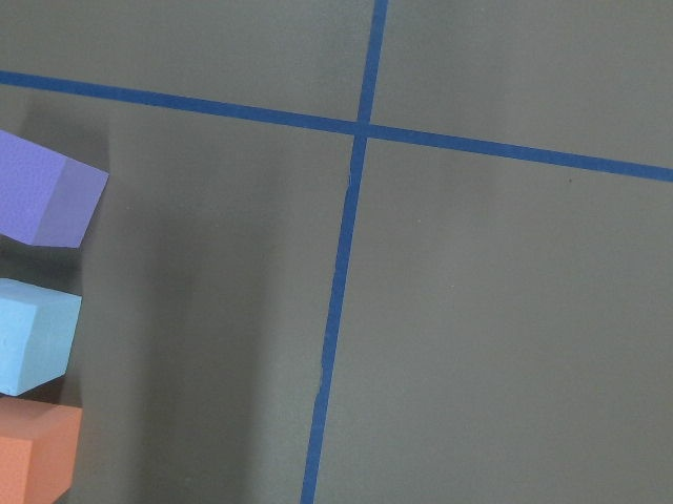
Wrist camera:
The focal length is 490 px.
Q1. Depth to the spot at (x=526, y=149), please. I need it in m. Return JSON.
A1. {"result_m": 0.367}

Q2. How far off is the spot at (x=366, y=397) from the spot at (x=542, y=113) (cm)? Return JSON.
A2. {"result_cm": 25.2}

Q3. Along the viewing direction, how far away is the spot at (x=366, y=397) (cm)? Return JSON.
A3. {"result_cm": 36.6}

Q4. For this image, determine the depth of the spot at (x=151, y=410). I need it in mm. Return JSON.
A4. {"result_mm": 365}

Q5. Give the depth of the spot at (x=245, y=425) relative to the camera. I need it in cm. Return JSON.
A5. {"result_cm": 36.5}

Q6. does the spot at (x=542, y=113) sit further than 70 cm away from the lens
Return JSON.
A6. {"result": false}

